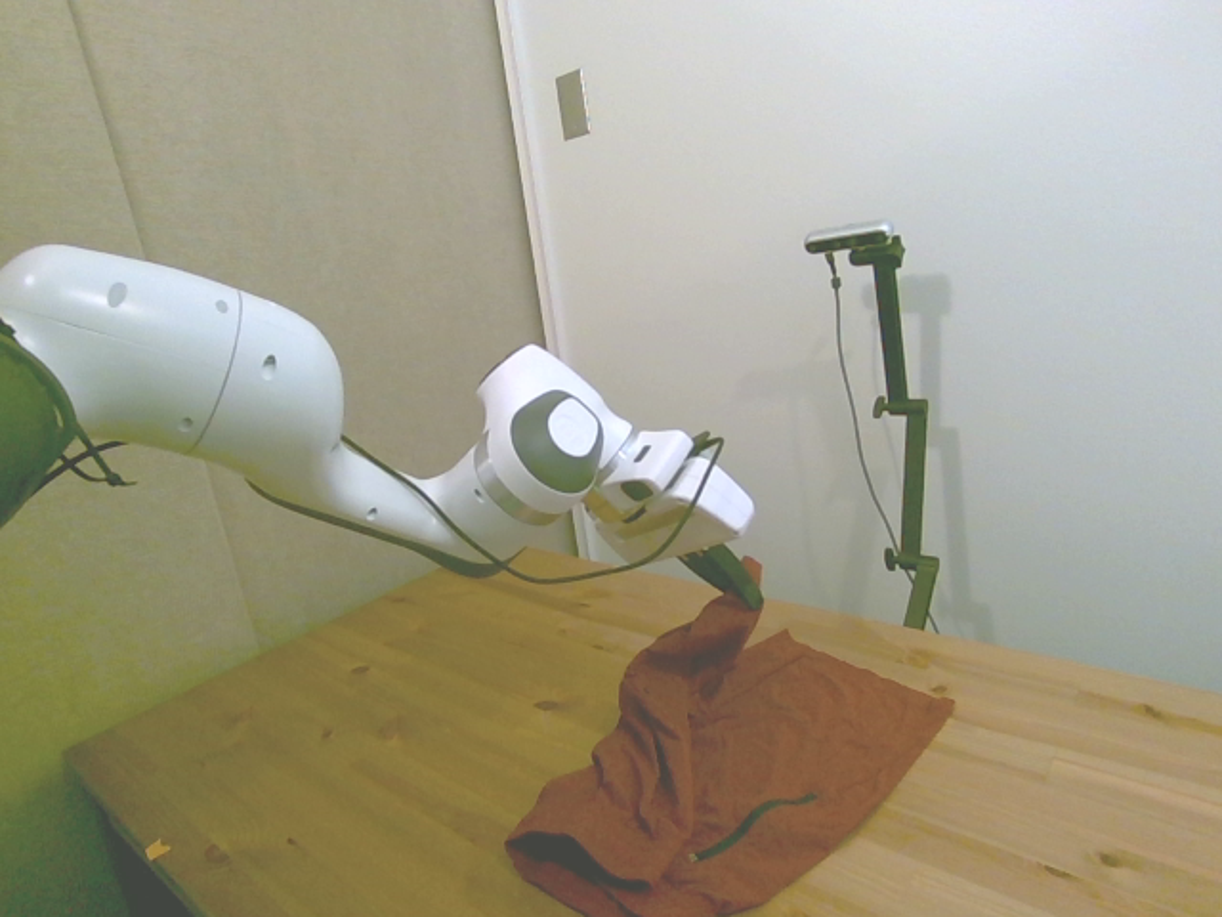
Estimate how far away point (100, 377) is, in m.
0.403
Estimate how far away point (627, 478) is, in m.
0.667
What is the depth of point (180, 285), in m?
0.434
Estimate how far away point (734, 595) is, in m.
0.755
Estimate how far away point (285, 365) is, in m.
0.458
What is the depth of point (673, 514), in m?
0.698
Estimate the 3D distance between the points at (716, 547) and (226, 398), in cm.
45.1
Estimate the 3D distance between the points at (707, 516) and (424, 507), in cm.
24.3
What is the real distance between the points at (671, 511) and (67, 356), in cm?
46.4
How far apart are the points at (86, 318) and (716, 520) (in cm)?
46.8
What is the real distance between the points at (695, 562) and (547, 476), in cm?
22.8
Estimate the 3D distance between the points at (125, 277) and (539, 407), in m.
0.290
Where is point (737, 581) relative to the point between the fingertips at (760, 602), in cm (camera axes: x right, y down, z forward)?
-2.7, -2.5, -2.4
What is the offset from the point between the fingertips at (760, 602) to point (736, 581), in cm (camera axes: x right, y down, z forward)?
-2.9, -2.5, -2.5
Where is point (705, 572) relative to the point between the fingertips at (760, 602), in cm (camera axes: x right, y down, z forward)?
-5.7, -3.2, -0.8
